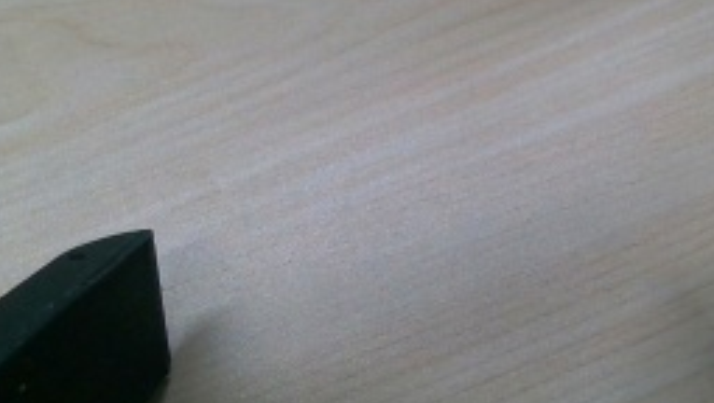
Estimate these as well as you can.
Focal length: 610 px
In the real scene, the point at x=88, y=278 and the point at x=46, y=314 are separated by 0.010 m, point to point.
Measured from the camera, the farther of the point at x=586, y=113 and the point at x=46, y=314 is the point at x=586, y=113.
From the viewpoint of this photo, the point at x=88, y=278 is 0.084 m away.
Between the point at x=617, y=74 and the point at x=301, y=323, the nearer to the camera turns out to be the point at x=301, y=323.
